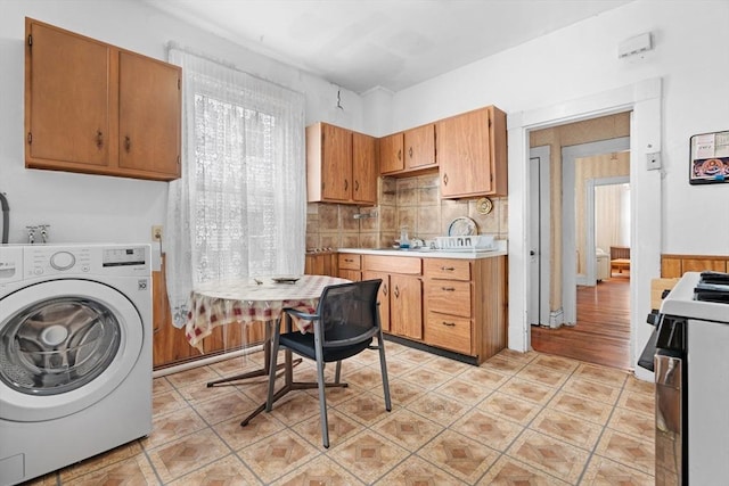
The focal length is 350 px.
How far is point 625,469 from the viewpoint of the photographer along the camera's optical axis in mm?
1531

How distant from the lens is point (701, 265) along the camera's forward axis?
2.25m

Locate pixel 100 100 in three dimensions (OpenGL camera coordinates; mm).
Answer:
(-1603, 866, -2119)

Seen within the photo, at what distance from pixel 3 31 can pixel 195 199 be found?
138 centimetres

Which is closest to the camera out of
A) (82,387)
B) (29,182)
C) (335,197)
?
(82,387)

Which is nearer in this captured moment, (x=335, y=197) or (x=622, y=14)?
(x=622, y=14)

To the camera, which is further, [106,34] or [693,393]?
[106,34]

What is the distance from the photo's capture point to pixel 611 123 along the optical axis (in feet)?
12.2

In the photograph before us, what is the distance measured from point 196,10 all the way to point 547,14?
2679mm

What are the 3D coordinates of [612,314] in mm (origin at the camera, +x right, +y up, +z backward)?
(3232, -936, -4547)

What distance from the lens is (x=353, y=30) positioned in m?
2.90

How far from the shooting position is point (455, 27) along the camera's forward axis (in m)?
2.88

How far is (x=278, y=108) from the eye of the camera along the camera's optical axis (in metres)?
3.28

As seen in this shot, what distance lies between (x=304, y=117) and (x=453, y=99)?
155 centimetres

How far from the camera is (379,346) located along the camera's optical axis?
2041mm

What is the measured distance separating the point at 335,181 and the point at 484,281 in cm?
177

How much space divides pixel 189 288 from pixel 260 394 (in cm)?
101

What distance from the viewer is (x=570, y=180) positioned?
4094 millimetres

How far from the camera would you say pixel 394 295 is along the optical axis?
10.8 feet

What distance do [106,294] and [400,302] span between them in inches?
89.3

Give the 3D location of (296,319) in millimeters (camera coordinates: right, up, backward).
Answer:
(-347, -391, -1784)

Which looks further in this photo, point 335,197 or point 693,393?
point 335,197

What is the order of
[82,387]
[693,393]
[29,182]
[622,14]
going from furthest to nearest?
[622,14] > [29,182] > [82,387] > [693,393]
